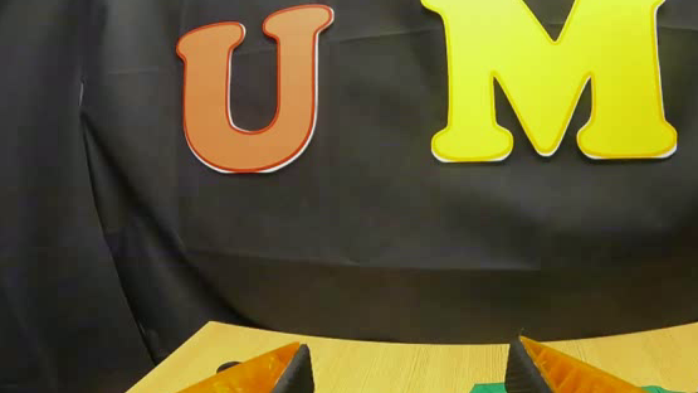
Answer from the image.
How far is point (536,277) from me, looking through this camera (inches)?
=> The camera is 20.3 in from point (536,277).
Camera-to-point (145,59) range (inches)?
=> I'd estimate 24.6 in.
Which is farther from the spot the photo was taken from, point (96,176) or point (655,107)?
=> Point (96,176), by depth.
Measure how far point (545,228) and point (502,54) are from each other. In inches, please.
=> Close to 10.6 in.
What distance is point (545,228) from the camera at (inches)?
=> About 19.4 in from the camera.
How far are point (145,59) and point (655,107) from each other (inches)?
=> Just about 32.5 in.
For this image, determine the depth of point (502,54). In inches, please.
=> 18.0 in or so.
